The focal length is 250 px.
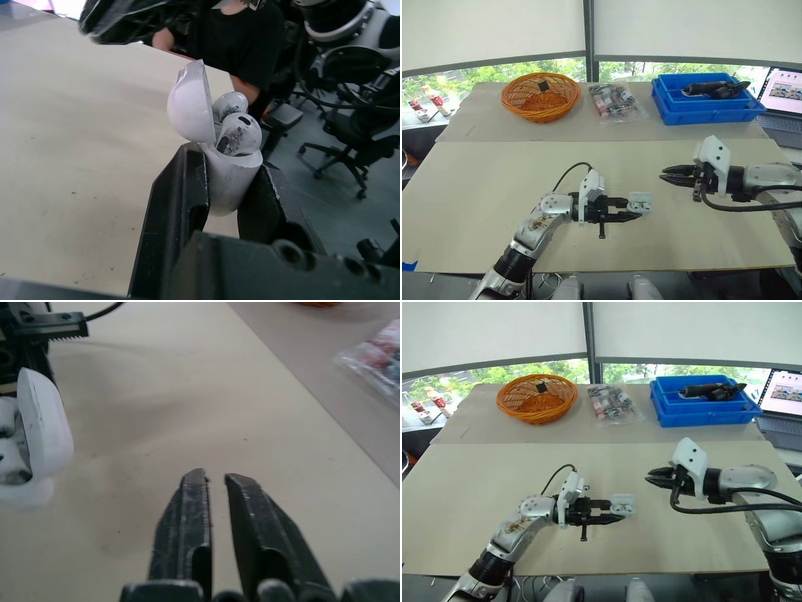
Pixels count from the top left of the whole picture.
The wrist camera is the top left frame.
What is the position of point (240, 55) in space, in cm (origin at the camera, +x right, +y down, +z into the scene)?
(14.1, -32.9, 86.0)

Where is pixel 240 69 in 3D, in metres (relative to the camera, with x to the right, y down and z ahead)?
(0.144, -0.285, 0.866)

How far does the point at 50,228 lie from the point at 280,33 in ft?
2.894

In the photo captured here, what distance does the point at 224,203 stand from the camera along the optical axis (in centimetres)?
7.8

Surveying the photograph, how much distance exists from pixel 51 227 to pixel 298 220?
0.567ft

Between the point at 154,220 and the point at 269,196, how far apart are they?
0.032 m

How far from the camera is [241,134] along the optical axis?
2.85 inches

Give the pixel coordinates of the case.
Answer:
(228, 181)

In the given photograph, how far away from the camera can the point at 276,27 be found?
0.819 m

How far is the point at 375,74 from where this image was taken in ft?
0.832

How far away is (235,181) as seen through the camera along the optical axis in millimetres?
73

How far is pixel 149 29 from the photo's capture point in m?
0.117

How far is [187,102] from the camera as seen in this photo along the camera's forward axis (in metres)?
0.069

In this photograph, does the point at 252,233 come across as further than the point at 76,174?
No

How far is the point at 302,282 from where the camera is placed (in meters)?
0.045

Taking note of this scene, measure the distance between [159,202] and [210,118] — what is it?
27mm

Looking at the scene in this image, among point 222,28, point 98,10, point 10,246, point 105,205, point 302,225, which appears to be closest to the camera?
point 302,225

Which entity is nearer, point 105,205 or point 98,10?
point 98,10
